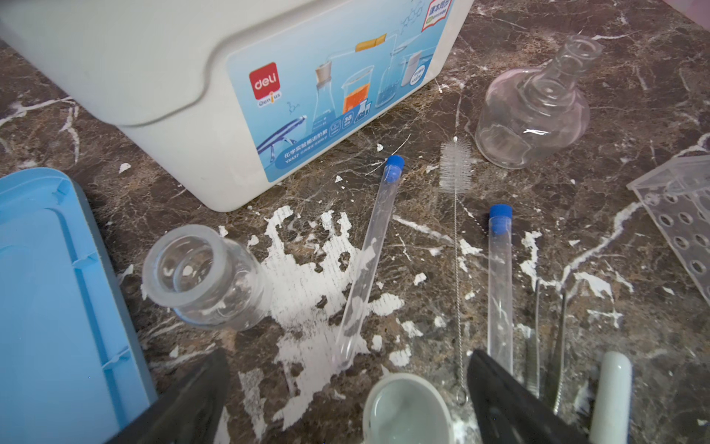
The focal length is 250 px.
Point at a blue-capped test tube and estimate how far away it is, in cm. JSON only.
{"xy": [356, 307], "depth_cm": 17.3}
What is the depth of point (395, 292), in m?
0.18
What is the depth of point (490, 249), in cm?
19.7
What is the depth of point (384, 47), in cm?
17.2
